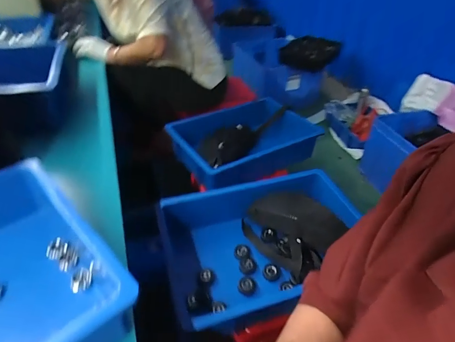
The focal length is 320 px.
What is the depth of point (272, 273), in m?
0.714
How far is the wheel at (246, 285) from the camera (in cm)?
69.9
